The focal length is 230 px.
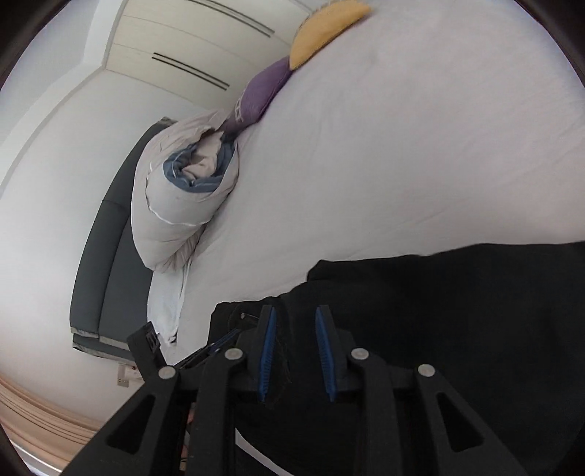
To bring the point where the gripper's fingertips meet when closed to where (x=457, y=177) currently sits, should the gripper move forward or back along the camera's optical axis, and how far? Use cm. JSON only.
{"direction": "forward", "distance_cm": 3.9}

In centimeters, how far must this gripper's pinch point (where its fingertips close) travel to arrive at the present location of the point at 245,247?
38.9

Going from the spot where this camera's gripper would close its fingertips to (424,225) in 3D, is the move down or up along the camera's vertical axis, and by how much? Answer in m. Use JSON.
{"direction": "up", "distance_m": 0.065}

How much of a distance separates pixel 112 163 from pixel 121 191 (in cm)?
33.2

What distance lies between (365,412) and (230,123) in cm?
118.5

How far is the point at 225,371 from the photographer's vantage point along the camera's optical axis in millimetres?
66

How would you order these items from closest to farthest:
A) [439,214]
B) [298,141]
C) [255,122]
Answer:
1. [439,214]
2. [298,141]
3. [255,122]

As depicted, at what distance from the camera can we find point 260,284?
1.312 ft

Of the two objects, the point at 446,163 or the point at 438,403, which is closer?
the point at 438,403

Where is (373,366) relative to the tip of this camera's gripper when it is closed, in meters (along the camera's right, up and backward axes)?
(0.027, -0.003, 0.061)

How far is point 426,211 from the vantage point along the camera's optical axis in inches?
7.57

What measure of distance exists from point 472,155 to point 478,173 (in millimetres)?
23

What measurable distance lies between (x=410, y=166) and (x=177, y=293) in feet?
3.57

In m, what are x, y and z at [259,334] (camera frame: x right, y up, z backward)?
(-0.015, -0.034, -0.091)

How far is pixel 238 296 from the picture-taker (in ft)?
1.49

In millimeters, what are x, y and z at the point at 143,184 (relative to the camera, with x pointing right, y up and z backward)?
(-567, 266, -674)

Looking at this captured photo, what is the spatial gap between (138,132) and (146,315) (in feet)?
5.32

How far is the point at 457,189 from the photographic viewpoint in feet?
0.55

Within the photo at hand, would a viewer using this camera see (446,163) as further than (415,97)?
No

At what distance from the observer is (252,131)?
0.82 meters

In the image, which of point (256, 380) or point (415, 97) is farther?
point (415, 97)

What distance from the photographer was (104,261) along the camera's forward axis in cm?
108.3

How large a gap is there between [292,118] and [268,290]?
0.46 meters

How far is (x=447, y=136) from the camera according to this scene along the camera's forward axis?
7.07 inches

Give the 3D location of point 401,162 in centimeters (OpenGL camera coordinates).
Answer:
(12.8, 11.0, -22.8)

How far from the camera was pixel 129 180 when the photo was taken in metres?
1.32

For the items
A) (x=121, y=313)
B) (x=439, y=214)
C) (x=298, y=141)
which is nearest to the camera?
(x=439, y=214)
